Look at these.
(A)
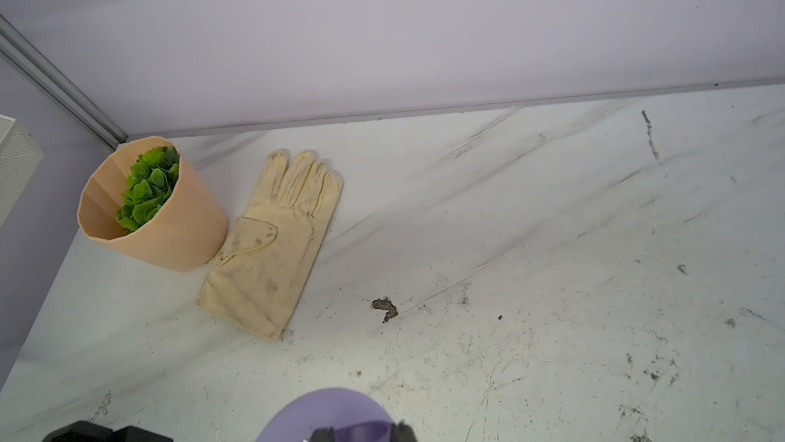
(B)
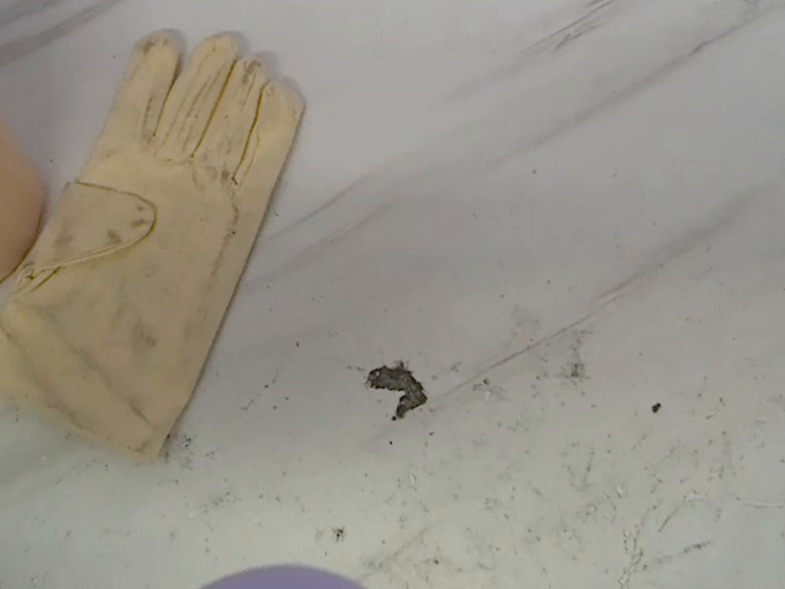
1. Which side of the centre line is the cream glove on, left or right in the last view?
Left
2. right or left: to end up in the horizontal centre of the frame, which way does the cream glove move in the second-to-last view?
Right
